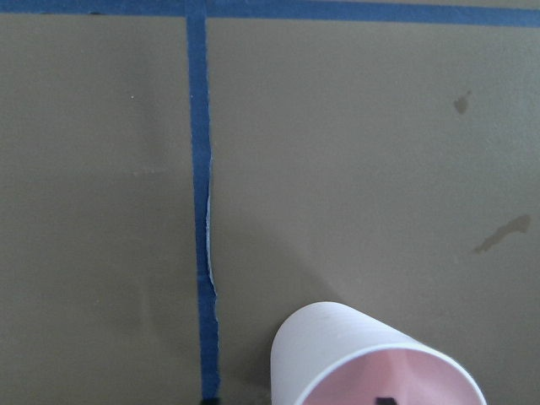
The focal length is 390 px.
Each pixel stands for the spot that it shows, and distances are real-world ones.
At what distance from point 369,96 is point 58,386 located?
221mm

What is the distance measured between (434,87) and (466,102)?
21 mm

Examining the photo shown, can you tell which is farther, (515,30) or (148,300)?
(515,30)

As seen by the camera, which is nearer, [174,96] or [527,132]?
[174,96]

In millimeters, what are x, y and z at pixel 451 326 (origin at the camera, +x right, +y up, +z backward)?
(105, -71, -227)

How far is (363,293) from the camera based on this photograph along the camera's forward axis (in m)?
0.218

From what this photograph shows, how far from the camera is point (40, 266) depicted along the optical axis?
0.194 meters

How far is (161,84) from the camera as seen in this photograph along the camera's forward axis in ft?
0.649

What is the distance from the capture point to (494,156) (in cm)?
22.5

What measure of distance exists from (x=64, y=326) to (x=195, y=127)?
12.0 centimetres

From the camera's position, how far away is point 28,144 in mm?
191

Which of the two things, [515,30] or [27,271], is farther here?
[515,30]

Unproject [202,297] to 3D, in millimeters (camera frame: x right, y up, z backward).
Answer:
(-36, -49, -207)

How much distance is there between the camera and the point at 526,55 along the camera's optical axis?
0.224 m

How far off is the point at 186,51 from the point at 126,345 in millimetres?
154

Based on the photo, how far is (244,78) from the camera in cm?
20.3

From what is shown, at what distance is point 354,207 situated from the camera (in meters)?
0.215

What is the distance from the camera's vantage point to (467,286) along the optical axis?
8.92 inches

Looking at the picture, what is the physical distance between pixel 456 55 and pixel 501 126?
0.048 metres

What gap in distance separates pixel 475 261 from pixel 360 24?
14.8 cm

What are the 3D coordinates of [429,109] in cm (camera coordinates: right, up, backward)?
(8.8, 5.3, -21.8)
